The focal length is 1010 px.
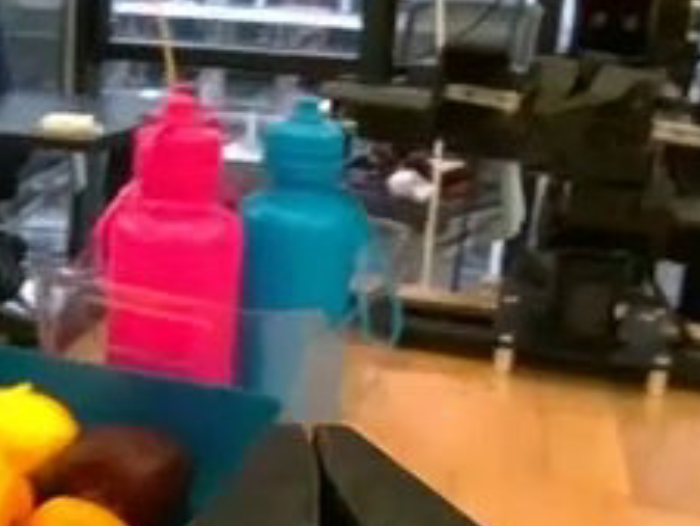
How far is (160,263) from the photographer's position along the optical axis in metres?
0.527

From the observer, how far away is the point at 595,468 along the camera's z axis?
589 millimetres

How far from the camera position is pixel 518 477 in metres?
0.566

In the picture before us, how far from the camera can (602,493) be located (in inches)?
21.96

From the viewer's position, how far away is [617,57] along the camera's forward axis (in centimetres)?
60.0

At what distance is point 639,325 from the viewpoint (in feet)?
2.473

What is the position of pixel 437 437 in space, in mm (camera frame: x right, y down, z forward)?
(49, 103, 604)

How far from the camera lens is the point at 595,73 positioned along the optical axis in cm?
60.1

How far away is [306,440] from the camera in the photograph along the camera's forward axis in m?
0.100

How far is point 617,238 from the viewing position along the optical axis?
0.754 m
